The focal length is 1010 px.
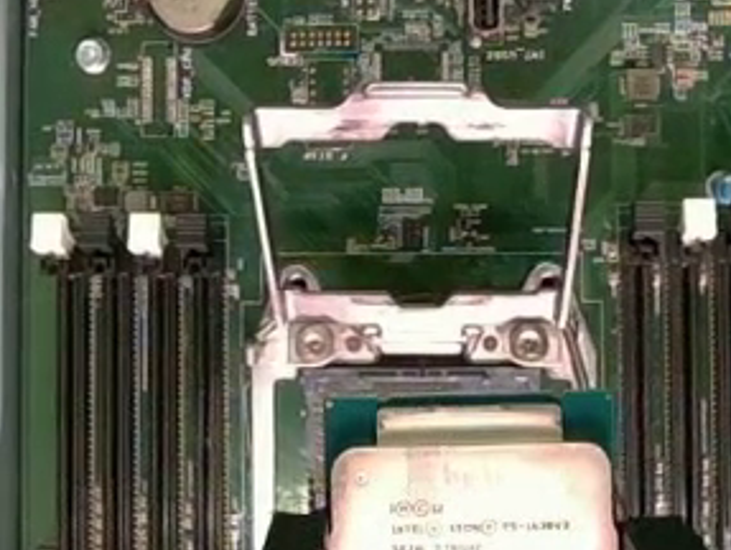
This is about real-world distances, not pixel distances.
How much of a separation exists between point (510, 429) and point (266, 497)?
0.090 metres

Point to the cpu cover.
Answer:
(418,126)

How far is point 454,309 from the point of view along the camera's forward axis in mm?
218

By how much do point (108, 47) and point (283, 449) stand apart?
98 mm

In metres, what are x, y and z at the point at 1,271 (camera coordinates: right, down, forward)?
(-0.080, -0.001, 0.227)

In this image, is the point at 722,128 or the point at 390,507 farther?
the point at 722,128

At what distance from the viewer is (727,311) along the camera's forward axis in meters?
0.217

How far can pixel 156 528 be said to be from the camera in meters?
0.232

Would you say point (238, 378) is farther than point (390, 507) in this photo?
Yes

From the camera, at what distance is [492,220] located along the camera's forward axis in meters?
0.224

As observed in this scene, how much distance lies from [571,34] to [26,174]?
0.417 ft

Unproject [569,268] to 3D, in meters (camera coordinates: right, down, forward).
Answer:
(0.040, -0.001, 0.196)

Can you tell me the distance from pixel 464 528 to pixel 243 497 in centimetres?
9.1

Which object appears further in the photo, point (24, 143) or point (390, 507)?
point (24, 143)

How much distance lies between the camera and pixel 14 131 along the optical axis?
22.9 centimetres

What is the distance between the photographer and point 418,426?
0.510 feet

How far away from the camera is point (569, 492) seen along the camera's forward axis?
151 mm

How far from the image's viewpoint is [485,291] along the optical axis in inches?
8.70
